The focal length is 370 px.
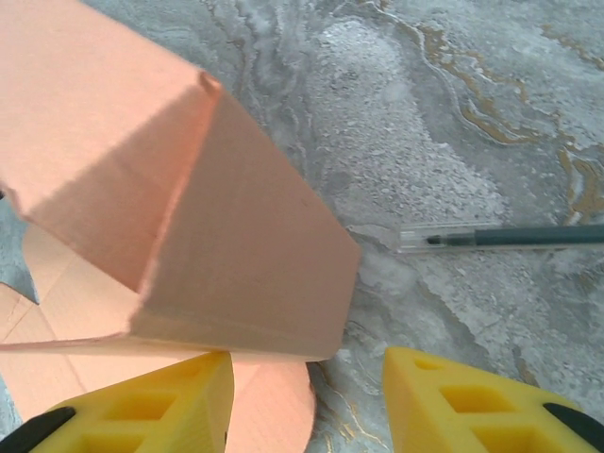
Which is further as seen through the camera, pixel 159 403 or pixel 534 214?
pixel 534 214

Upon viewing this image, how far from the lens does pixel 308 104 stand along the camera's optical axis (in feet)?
0.661

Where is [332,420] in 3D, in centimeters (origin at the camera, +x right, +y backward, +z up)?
(1.2, -14.7, -7.7)

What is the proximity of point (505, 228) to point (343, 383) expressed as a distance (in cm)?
9.0

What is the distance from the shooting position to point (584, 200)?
0.140 metres

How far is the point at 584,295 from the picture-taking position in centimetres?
13.1

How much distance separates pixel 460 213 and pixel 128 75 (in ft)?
0.439

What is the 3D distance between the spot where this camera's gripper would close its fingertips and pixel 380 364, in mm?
65

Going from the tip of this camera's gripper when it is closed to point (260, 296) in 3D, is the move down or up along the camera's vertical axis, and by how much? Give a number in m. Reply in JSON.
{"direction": "up", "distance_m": 0.018}

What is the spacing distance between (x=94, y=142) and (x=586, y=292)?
0.158 metres

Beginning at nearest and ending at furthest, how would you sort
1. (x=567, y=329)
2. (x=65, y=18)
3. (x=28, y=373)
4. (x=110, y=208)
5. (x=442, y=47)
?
(x=110, y=208) → (x=65, y=18) → (x=567, y=329) → (x=442, y=47) → (x=28, y=373)

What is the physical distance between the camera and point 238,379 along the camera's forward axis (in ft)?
0.538

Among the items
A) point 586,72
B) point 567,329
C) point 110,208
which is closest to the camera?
point 110,208

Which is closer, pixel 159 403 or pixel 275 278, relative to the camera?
pixel 159 403

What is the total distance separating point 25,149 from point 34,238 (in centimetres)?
21.8

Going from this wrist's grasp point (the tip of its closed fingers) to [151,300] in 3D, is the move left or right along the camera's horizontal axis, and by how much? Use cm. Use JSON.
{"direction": "left", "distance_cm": 2.7}

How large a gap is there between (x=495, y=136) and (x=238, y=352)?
140 millimetres

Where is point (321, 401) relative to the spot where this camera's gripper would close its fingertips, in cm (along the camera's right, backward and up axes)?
(0.6, -5.7, -3.6)

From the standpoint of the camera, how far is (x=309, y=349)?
124mm

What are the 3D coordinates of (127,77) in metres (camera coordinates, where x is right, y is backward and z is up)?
(-0.032, -0.067, 0.027)

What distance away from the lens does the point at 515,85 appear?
164 mm

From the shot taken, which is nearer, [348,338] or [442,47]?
[348,338]

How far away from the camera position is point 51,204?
5.7 centimetres

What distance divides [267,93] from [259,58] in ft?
0.098

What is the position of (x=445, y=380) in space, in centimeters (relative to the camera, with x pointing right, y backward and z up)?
(2.8, -7.2, -3.0)

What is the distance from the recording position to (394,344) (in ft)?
0.484

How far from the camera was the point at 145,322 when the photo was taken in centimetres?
6.2
